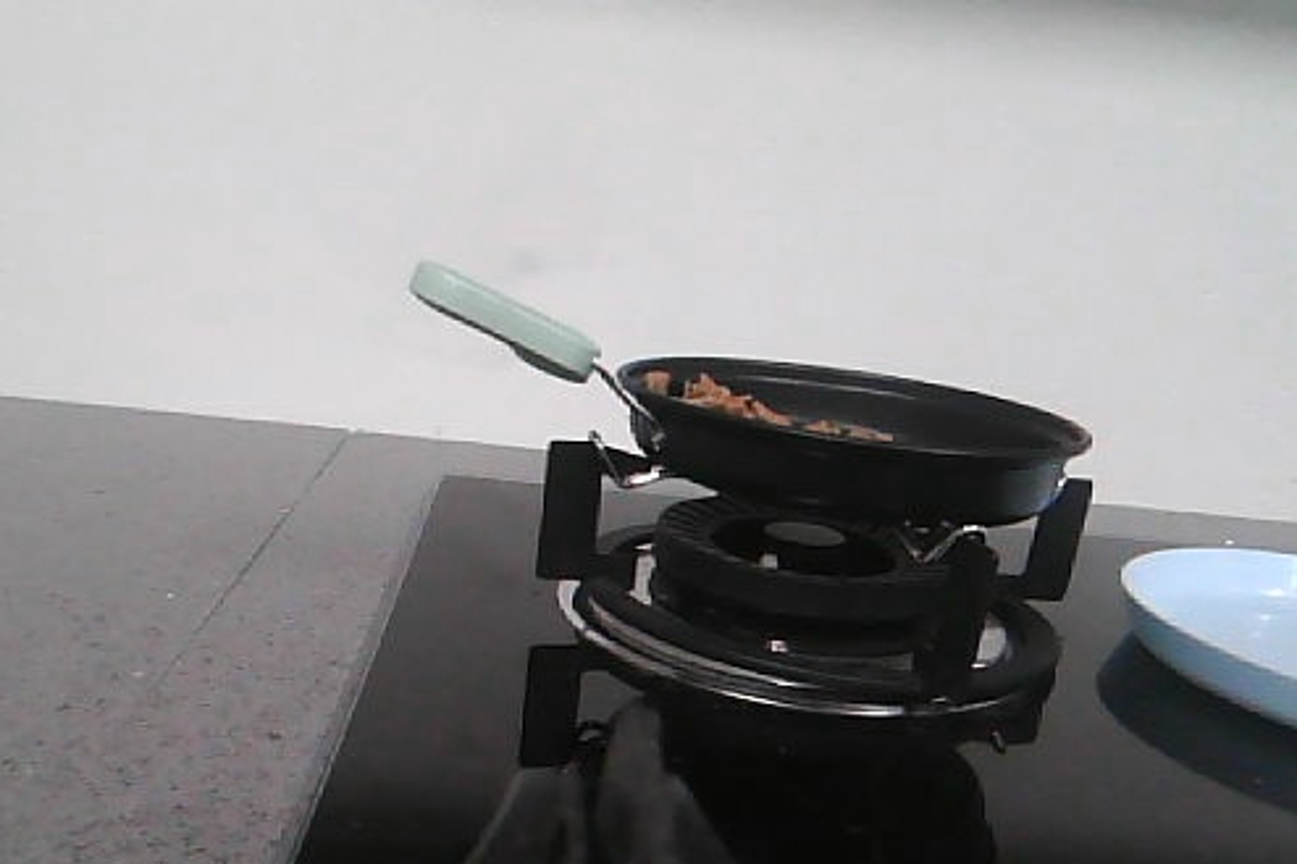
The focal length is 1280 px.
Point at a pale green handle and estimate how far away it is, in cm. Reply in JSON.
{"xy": [505, 316], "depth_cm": 39.8}
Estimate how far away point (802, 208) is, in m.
0.703
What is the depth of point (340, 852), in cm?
30.2
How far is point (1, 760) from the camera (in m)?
0.334
